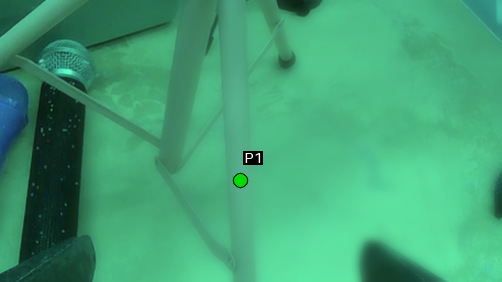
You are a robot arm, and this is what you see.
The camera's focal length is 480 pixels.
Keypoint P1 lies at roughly 25.0cm from the camera.
